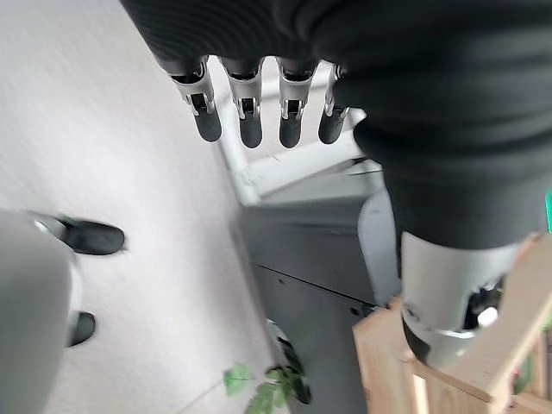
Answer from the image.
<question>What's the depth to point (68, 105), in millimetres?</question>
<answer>around 523 millimetres</answer>
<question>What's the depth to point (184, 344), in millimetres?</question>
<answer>around 645 millimetres</answer>
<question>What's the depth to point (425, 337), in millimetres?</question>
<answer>around 88 millimetres</answer>
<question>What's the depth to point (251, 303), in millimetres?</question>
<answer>around 730 millimetres</answer>
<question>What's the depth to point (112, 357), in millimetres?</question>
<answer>around 573 millimetres</answer>
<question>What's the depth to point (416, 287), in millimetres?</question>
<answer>around 80 millimetres</answer>
